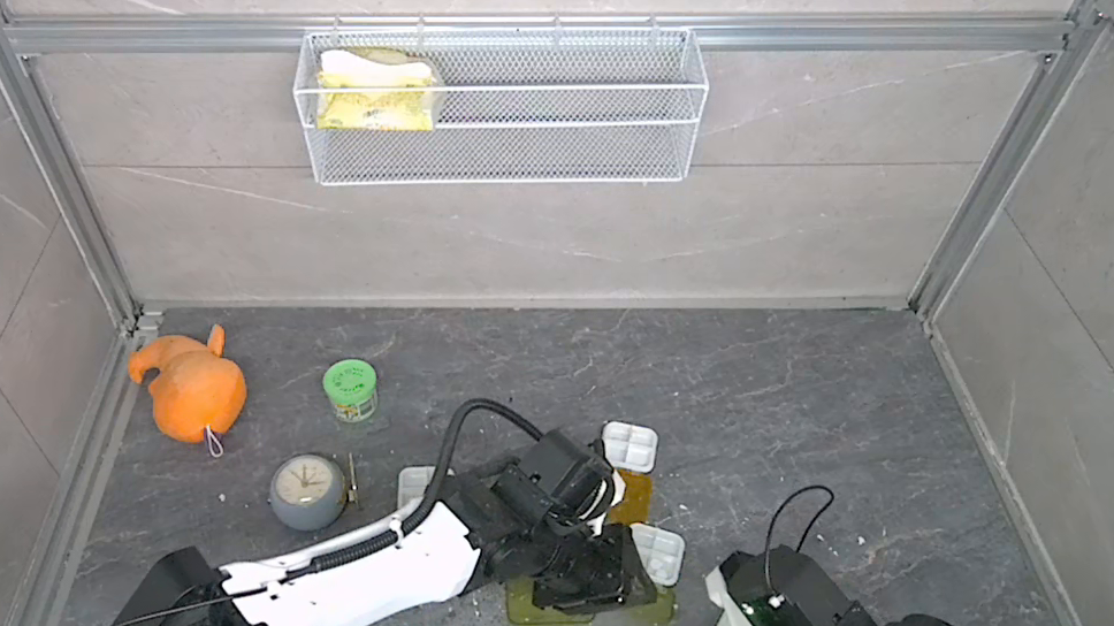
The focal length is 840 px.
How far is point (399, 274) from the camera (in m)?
1.222
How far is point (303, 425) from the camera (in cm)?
110.0
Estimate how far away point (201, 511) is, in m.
1.019
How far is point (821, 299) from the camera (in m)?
1.260
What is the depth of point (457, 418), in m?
0.708
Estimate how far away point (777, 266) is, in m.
1.210
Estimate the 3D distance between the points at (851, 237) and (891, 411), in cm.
25.3
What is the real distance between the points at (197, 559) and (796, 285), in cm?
101.5
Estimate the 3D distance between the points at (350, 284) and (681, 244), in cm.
48.7
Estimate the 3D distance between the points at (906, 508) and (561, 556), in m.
0.551
